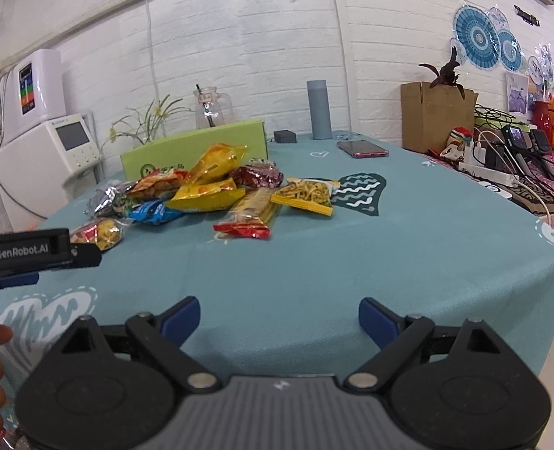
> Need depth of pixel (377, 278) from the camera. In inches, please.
about 7.5 inches
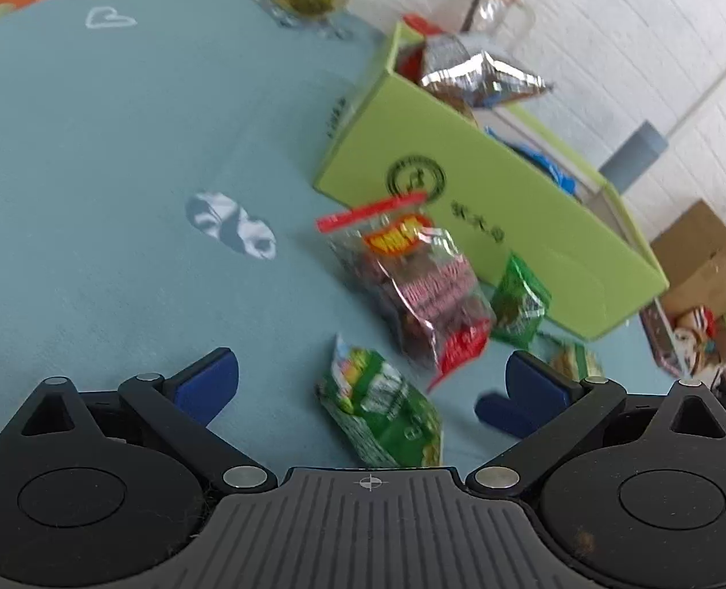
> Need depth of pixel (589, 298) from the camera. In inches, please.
about 12.1 inches
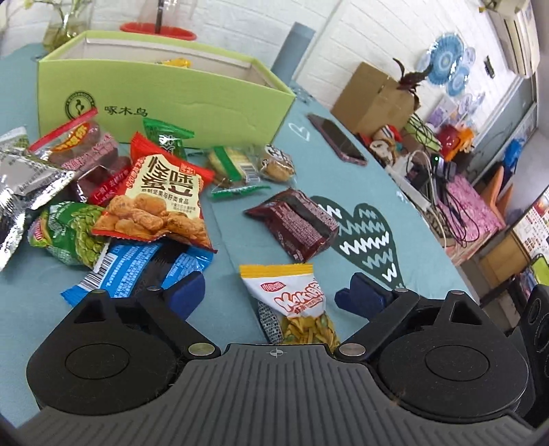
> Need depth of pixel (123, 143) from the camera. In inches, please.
about 9.0 inches
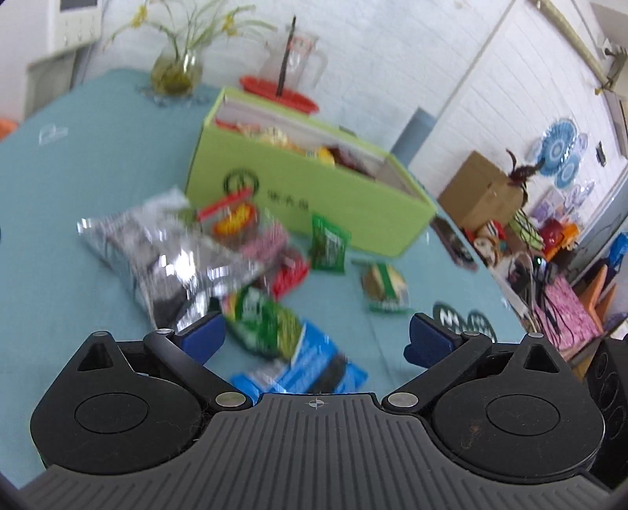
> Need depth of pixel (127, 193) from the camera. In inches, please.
about 9.6 inches
